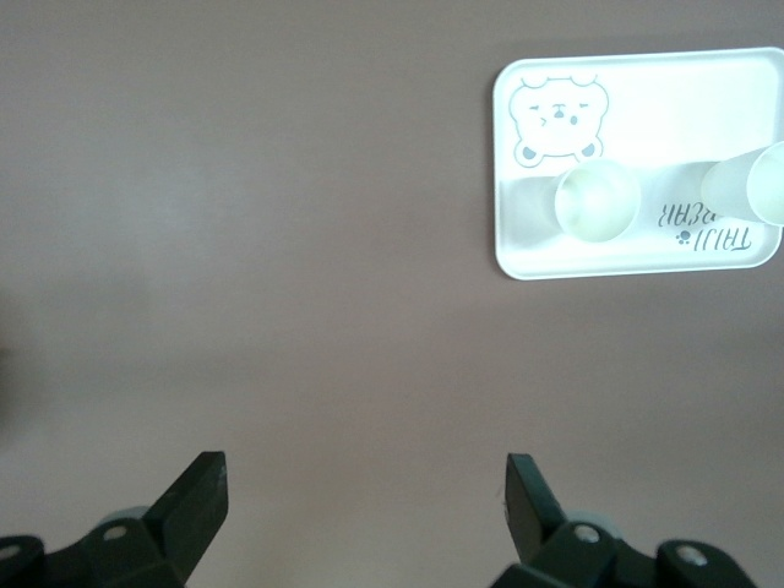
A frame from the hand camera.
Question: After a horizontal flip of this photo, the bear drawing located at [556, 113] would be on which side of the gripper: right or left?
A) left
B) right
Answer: A

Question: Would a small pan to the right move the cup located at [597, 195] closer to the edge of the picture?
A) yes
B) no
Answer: B

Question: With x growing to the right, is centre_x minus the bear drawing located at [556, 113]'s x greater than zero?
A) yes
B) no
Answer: B

